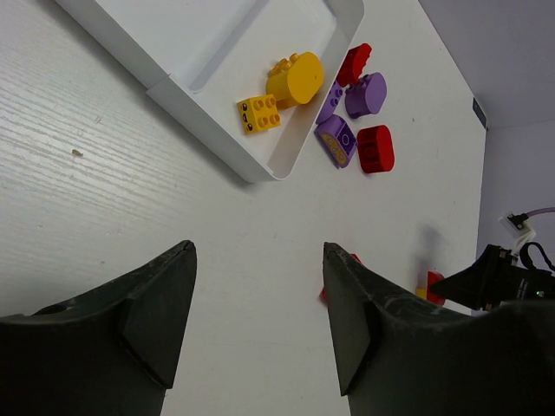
[request] Can the hand, opened 0.7 inches, get around the yellow lego near (258, 114)?
A) No
B) Yes
[reply] A)
[request] Between the tray near (203, 55) and the red lego near (353, 65), what's the distance?
A) 8 inches
B) 4 inches
C) 2 inches
[reply] A)
[request] Which is further off, the red lego near (353, 65) or the yellow lego near (258, 114)?
A) the red lego
B) the yellow lego
[reply] A)
